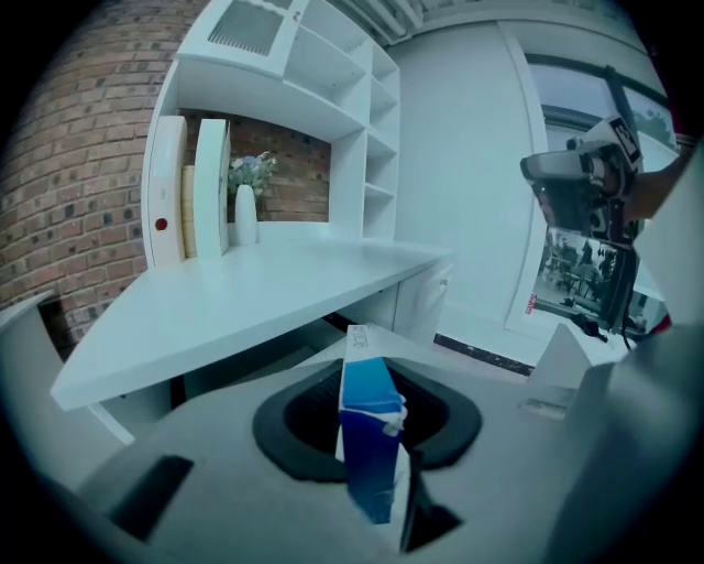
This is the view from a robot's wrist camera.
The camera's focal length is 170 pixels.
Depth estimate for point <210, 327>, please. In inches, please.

4.1 inches or so.

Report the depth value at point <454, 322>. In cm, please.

104.8 centimeters, roughly.

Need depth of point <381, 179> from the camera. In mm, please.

Estimated at 867 millimeters.

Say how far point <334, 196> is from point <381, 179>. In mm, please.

I'd say 321 millimeters.

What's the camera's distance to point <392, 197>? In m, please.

Roughly 0.855 meters.

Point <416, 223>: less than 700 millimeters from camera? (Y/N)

N

